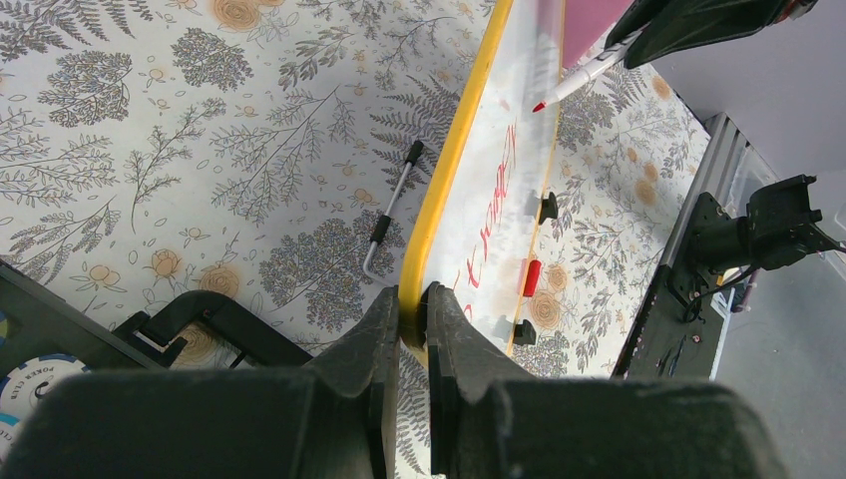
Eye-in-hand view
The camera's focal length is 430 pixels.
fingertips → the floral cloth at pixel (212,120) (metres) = 0.289
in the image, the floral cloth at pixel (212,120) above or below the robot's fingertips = above
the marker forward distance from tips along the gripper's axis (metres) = 0.154
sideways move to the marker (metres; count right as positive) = 0.107
